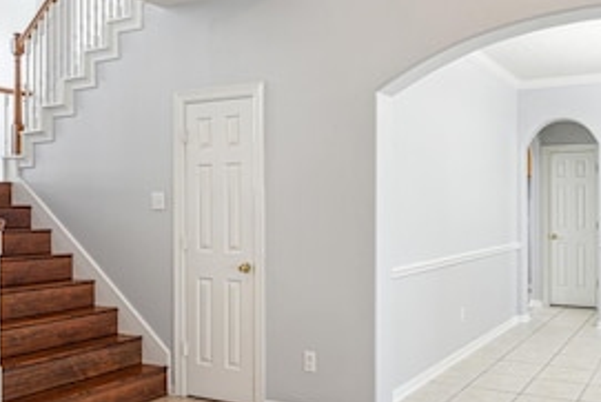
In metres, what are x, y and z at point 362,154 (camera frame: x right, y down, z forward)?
(0.40, -0.28, 3.43)

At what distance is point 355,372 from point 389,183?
1170 mm

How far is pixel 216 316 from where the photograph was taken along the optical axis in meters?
4.17

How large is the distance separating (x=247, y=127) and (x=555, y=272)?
5.24m

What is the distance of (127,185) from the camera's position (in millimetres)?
4719

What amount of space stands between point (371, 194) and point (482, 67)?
2779 millimetres

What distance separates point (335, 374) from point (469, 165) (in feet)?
8.39

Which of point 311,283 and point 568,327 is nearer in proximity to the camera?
point 311,283

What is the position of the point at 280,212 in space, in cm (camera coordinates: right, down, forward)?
(-8, 7, 381)

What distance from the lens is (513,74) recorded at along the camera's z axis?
19.7 feet

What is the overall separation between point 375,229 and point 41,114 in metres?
3.28

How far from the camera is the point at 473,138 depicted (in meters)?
5.31

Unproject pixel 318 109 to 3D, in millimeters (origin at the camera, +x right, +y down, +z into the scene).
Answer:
(150, -562, 3619)

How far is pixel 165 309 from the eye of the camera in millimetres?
4471

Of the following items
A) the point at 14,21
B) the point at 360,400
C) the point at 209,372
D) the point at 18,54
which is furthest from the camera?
the point at 14,21

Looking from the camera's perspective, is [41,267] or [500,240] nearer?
[41,267]

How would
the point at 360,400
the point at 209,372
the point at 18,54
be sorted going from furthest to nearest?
the point at 18,54
the point at 209,372
the point at 360,400

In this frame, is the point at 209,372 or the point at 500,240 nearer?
the point at 209,372

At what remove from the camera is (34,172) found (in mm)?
5425

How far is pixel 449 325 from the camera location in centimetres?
475

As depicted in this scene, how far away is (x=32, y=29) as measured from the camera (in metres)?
5.63

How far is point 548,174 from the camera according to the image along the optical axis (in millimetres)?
7350

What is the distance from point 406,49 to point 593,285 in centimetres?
536
